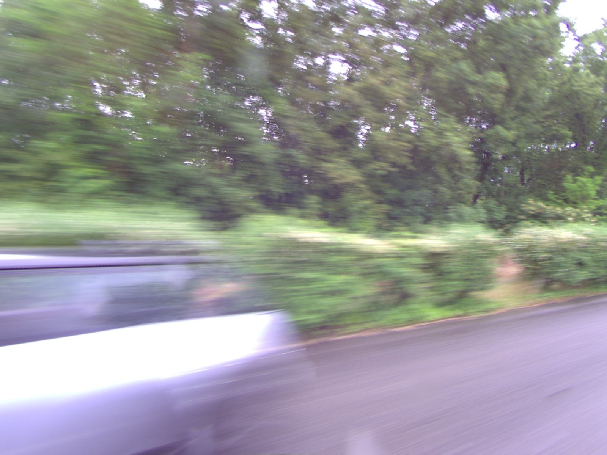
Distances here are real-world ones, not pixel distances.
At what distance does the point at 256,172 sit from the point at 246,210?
4.57 feet

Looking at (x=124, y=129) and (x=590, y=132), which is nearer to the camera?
(x=124, y=129)

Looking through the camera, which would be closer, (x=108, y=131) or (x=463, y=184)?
(x=108, y=131)

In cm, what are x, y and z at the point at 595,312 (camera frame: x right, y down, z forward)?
(569, 160, 762)

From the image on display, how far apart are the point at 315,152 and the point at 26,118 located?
10.6 metres

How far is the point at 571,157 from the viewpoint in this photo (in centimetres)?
2689

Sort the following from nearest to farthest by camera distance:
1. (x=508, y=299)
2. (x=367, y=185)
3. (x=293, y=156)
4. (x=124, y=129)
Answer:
(x=508, y=299)
(x=124, y=129)
(x=293, y=156)
(x=367, y=185)

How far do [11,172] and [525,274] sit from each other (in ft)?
43.3

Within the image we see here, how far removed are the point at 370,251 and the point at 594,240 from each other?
832cm

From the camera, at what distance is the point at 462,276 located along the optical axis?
7696 millimetres

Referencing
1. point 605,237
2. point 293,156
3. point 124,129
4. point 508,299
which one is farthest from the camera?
point 293,156

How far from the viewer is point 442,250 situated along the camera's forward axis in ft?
24.1

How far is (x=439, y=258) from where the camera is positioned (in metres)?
7.23

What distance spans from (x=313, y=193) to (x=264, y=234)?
11.3m

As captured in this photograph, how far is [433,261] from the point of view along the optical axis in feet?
23.5

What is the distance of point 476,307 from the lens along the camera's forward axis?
7.97 metres

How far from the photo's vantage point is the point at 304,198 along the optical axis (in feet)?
54.5

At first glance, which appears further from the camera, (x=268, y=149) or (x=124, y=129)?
(x=268, y=149)

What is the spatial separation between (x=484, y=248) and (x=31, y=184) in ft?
35.3

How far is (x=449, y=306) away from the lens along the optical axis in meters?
7.48

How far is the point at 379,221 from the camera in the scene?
1688 centimetres

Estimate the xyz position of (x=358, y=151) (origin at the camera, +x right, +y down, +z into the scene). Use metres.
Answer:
(2.18, -2.93, 15.23)

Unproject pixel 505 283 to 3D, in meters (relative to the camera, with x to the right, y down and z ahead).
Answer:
(4.90, 1.29, 9.34)
